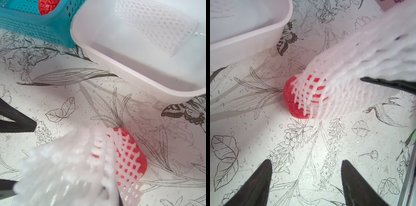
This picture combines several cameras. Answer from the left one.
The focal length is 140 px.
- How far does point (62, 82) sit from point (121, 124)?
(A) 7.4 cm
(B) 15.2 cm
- (B)
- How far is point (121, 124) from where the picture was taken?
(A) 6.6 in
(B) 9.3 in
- (B)
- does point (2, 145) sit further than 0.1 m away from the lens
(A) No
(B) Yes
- (B)
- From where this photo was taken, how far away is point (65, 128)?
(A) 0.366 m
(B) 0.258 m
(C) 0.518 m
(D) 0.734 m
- (B)
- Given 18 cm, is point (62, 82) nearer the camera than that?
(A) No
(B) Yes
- (A)
